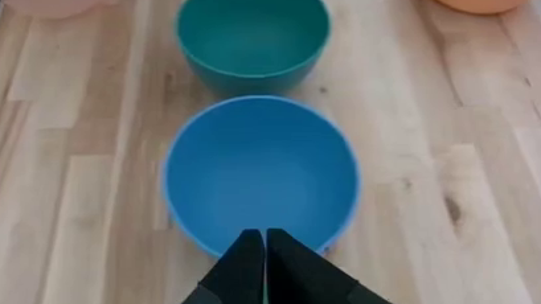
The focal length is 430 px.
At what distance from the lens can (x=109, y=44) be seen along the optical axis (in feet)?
1.63

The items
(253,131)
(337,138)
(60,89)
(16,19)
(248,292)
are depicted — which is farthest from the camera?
(16,19)

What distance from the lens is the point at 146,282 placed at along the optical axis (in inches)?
13.65

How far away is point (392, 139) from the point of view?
444 millimetres

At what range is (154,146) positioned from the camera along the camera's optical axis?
421mm

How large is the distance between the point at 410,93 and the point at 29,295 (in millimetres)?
418

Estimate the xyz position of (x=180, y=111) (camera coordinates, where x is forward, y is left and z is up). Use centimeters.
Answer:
(44.7, 9.6, 4.2)

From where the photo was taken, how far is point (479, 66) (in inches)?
19.87

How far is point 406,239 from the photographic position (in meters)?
0.39

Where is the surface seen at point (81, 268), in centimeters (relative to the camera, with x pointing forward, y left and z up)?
(34.8, 16.3, -10.1)

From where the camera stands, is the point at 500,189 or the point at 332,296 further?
the point at 500,189

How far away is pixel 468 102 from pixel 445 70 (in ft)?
0.15

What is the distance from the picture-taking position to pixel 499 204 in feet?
1.35

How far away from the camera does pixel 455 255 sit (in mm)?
380

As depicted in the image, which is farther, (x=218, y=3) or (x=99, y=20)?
(x=99, y=20)

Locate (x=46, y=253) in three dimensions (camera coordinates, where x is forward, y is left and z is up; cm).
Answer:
(35.3, 19.7, -8.9)

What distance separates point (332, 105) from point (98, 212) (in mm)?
259

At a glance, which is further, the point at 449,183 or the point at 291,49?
the point at 291,49

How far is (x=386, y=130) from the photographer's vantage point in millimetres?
450

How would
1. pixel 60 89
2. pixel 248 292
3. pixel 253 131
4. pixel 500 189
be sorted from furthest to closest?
pixel 60 89 → pixel 500 189 → pixel 253 131 → pixel 248 292

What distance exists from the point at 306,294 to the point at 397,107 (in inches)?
16.52

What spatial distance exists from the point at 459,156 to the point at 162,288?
0.31m

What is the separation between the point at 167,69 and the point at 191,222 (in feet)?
0.71
